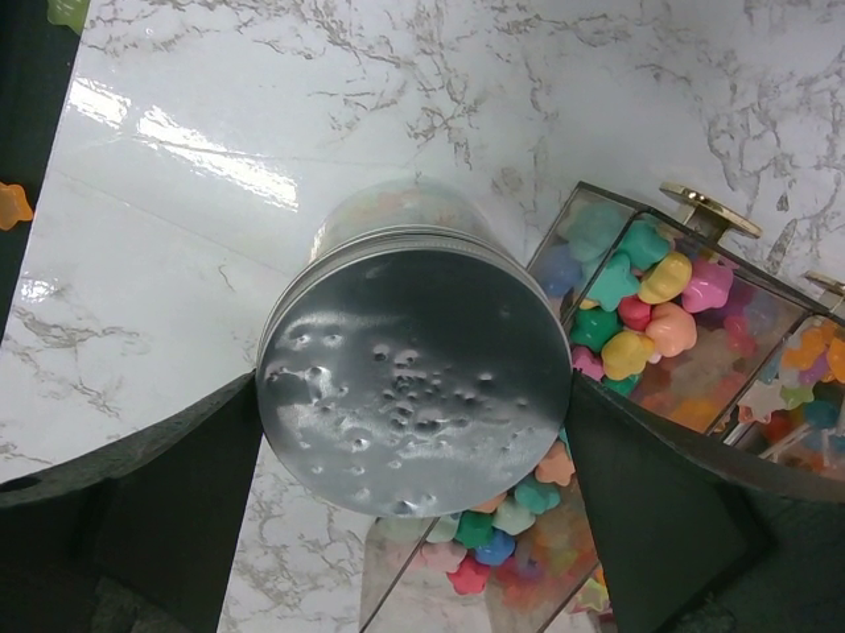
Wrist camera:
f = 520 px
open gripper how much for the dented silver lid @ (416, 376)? Approx. 0.079 m
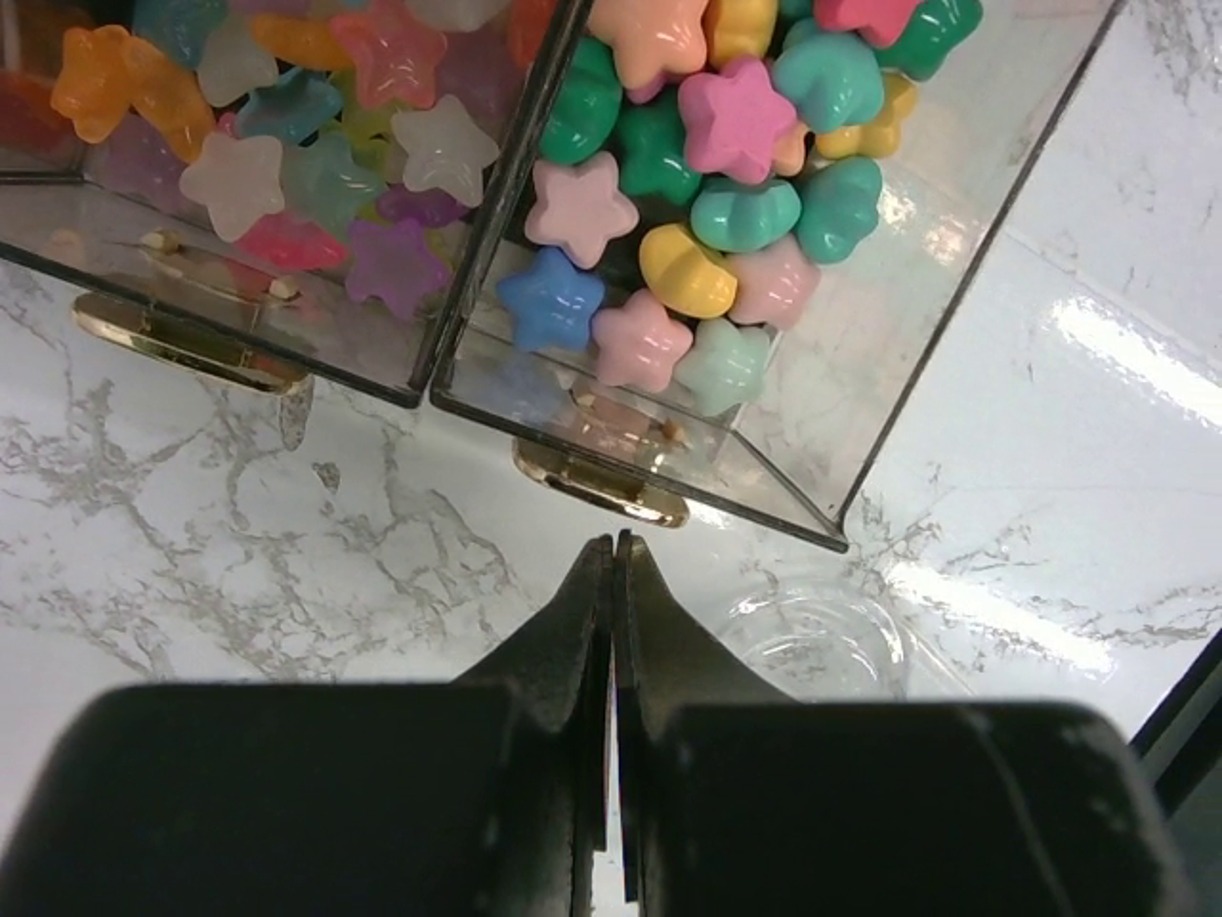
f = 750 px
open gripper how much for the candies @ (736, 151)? Approx. 0.022 m
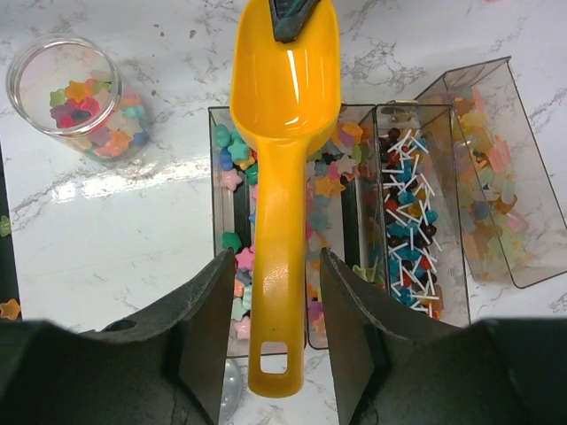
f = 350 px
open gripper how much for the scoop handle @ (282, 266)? Approx. 0.022 m
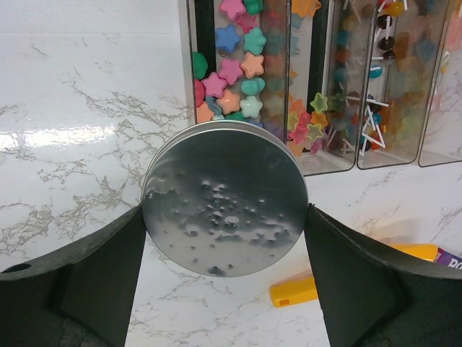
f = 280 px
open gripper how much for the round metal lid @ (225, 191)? Approx. 0.079 m
